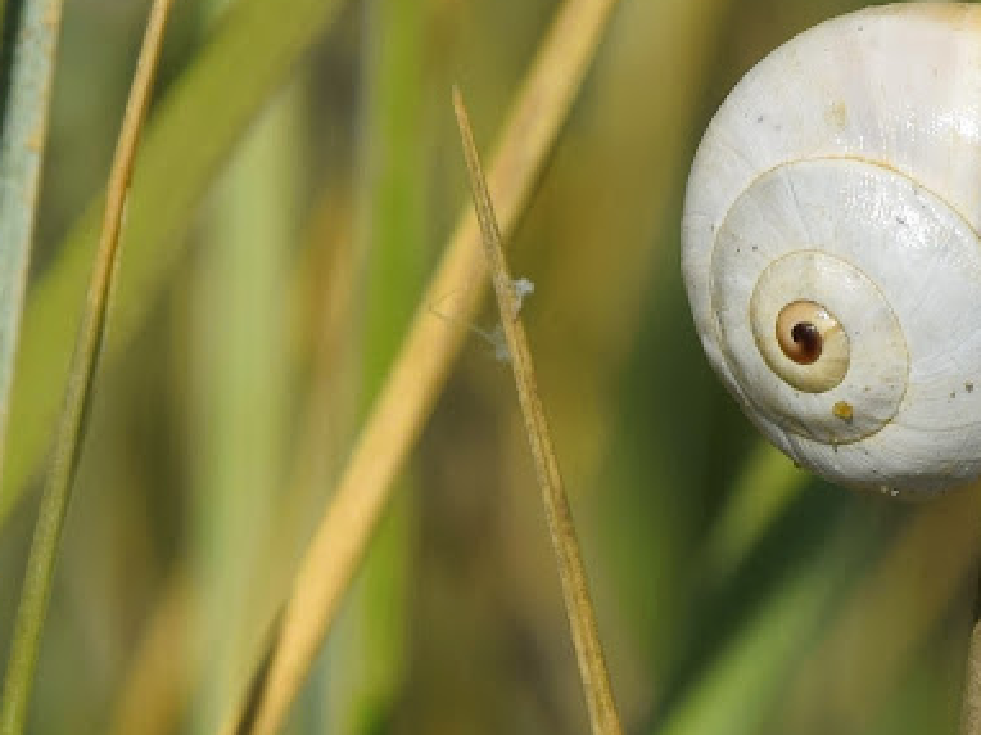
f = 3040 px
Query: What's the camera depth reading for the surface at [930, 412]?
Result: 0.092 metres
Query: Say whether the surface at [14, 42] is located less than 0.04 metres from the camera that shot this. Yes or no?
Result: No
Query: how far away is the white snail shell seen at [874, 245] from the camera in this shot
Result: 0.096 metres
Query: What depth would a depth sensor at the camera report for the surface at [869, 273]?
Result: 0.096 metres
